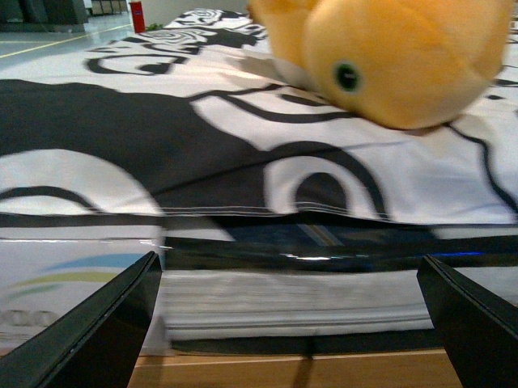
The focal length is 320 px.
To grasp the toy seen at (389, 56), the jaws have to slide right.
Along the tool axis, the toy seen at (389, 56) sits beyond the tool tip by 3.8 inches.
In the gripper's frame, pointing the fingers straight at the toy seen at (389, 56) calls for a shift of 2.2 inches right and 2.0 inches up.
